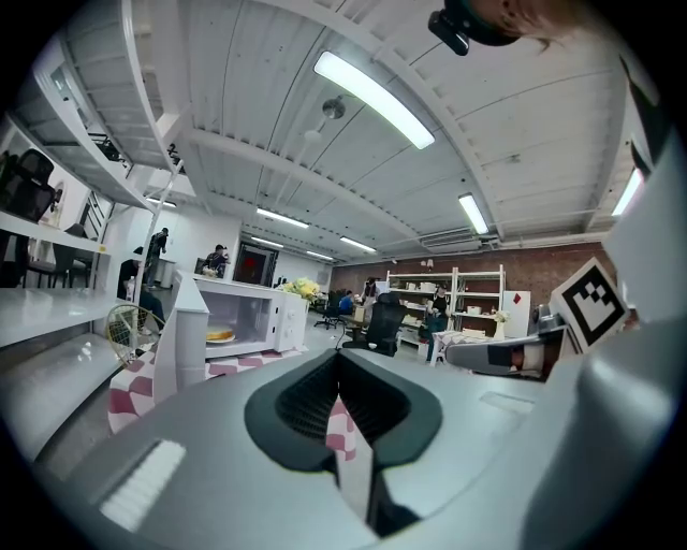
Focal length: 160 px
What depth does the camera see the surface at [456, 210] at? Use feet. Answer in a sentence.

Measured from the camera, the surface at [456, 210] is 8.5ft away.

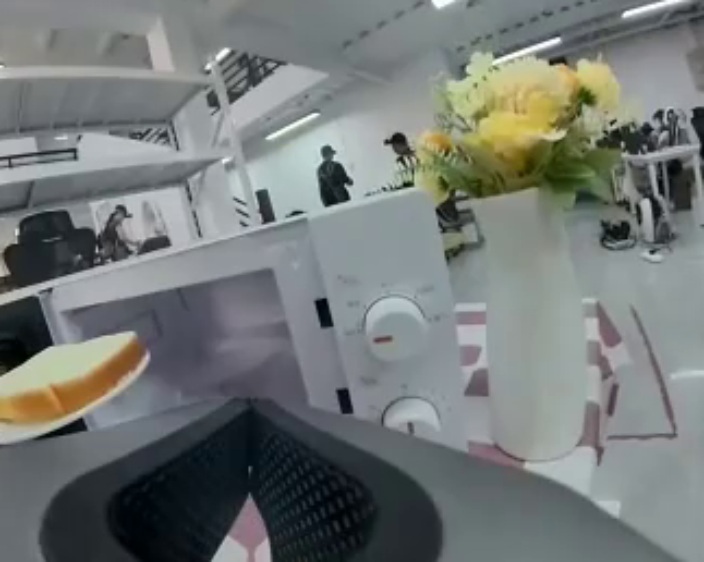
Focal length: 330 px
What depth does the camera see the surface at [352, 149] at? Use feet. Answer in a sentence.

Measured from the camera, the surface at [352, 149] is 15.4ft away.

